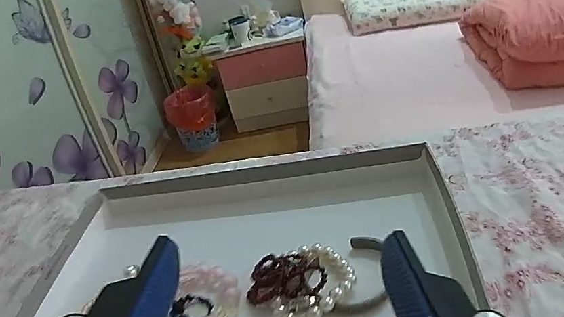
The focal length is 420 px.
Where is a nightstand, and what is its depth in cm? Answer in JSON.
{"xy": [265, 82], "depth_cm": 205.5}
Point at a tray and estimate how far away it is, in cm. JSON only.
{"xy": [223, 217], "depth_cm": 37.4}
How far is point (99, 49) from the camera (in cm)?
175.2
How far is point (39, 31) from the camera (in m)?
1.368
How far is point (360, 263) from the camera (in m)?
0.288
